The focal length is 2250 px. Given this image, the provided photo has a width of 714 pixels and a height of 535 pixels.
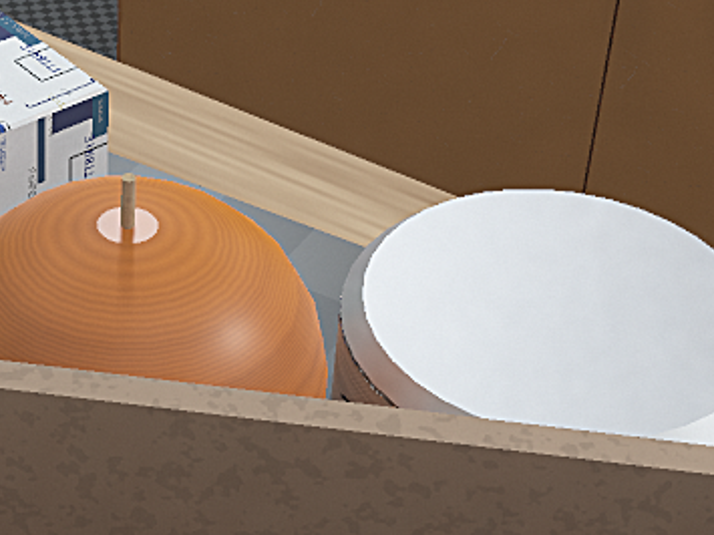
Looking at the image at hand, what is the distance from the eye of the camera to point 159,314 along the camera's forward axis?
1.246ft

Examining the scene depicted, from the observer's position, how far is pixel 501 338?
0.43 meters

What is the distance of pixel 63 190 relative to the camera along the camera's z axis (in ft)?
1.33

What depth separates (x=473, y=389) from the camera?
1.368 ft

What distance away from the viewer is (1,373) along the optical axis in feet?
1.14

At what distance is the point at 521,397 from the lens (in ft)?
1.37

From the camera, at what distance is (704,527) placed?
0.35 meters

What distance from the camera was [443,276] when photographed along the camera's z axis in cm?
44.3

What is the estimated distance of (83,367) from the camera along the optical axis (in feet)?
1.23
